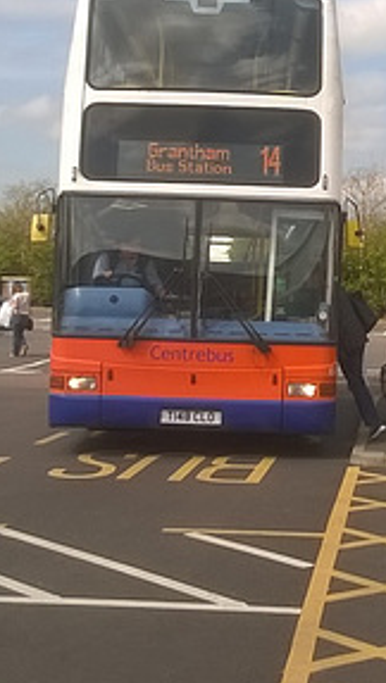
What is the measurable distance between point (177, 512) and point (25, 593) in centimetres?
277

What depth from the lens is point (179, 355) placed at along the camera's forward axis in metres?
13.0

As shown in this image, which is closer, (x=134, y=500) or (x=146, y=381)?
(x=134, y=500)

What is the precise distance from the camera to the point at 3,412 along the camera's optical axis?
17.8 m

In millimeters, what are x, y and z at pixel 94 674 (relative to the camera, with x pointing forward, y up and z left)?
(6276, -1394, 410)

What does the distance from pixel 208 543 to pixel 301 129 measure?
4850 millimetres

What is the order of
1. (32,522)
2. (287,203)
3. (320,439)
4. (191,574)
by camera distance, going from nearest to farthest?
(191,574)
(32,522)
(287,203)
(320,439)

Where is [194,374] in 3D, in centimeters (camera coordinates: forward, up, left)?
(1297, -29, -1)

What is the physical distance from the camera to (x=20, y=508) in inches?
420

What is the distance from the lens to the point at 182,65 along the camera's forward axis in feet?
42.7

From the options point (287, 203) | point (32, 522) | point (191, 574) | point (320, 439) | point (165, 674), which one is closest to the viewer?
point (165, 674)

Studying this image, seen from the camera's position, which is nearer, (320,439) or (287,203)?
(287,203)

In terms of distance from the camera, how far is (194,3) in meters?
13.1

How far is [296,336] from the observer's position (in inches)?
509

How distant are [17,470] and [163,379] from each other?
1.48 m

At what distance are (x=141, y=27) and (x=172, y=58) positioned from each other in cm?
42

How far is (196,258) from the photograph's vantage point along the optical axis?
13.0 metres

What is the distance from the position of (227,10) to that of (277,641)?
25.1 ft

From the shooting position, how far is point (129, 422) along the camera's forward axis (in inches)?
517

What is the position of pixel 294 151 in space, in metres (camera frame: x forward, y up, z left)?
(12.90, 1.71, -0.91)

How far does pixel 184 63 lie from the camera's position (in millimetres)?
13024

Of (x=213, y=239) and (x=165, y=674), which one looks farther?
(x=213, y=239)

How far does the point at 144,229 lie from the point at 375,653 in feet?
22.6
